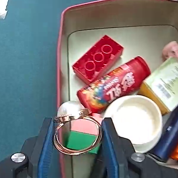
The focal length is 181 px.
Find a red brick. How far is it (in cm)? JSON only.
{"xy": [98, 59], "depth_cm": 22.7}
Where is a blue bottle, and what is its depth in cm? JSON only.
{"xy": [175, 129], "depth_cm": 17.2}
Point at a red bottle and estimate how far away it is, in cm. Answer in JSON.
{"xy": [113, 82], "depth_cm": 19.9}
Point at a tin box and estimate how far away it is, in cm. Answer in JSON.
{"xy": [62, 59], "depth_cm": 19.9}
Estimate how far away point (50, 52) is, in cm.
26.5
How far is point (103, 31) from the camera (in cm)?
26.1
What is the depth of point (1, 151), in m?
0.216
